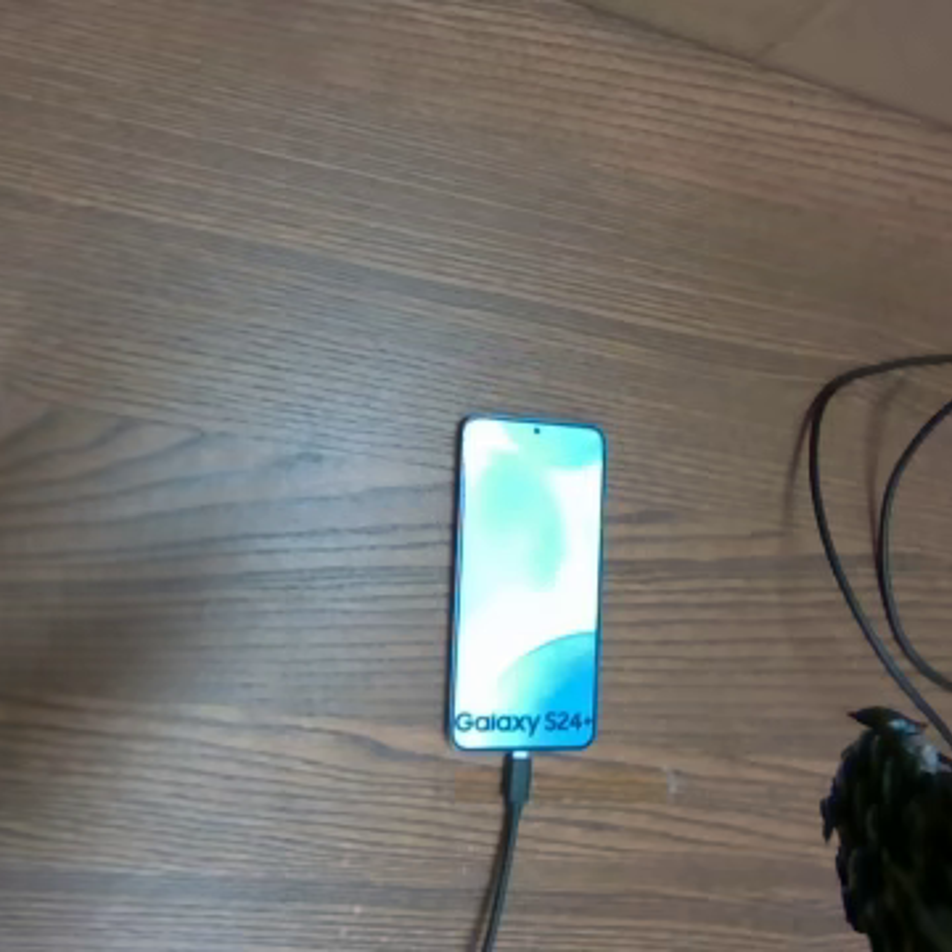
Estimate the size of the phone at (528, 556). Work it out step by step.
Real span ≈ 15.6 cm
Edges: (521, 749), (534, 421)
Span in the image = √((534 - 521)² + (749 - 421)²) = 328 px
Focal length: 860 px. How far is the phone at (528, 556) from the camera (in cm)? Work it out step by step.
Depth = focal length · real span / span in the image = 860 · 15.6 / 328 = 40.9 cm
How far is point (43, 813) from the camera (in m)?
0.36
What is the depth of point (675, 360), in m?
0.45
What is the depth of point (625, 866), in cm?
42.7
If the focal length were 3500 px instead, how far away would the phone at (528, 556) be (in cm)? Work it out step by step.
Depth = focal length · real span / span in the image = 3500 · 15.6 / 328 = 166.5 cm
